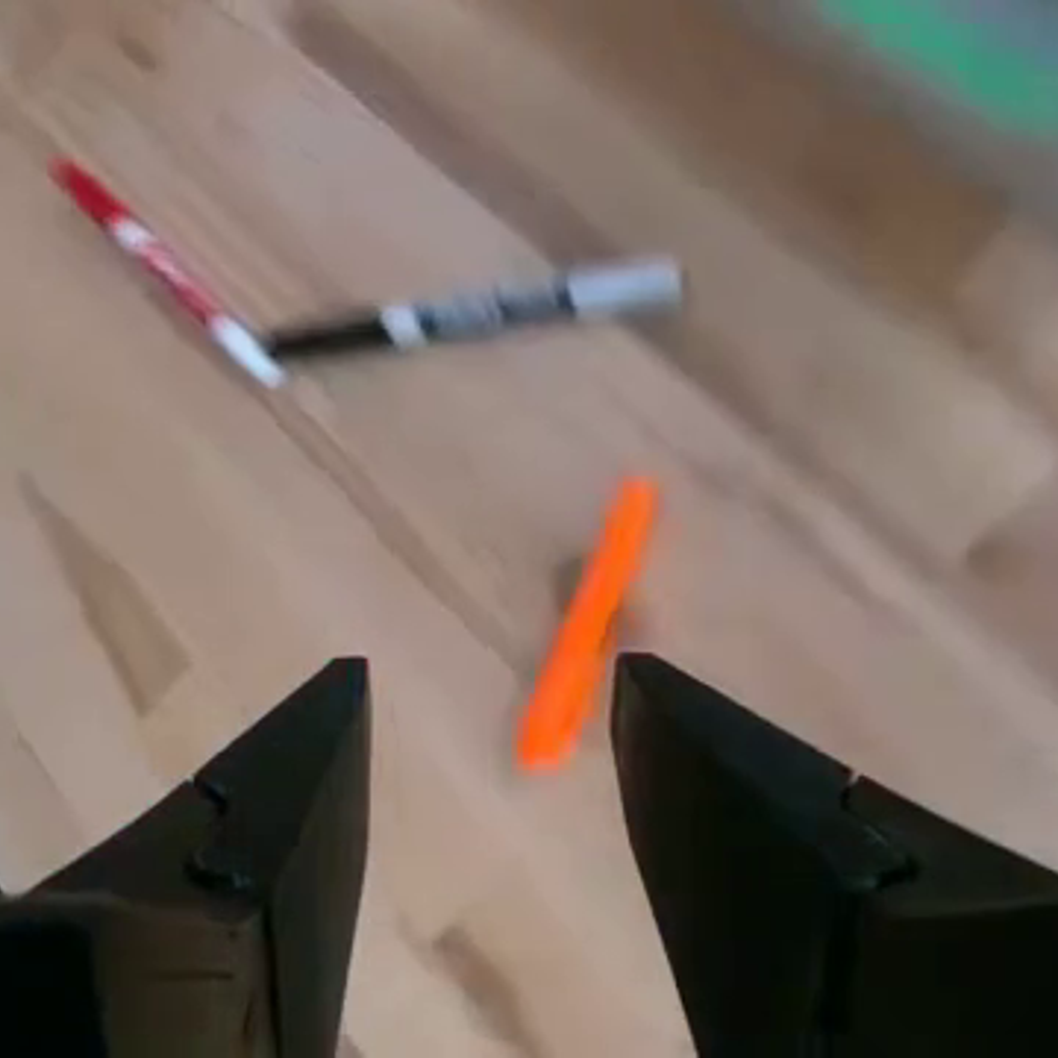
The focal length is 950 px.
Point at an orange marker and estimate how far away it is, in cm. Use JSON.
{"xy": [574, 665], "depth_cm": 26.9}
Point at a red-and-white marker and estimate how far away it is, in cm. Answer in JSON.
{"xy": [95, 201], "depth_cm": 35.7}
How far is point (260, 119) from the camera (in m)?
0.337
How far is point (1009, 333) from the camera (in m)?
0.233
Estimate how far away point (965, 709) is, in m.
0.234
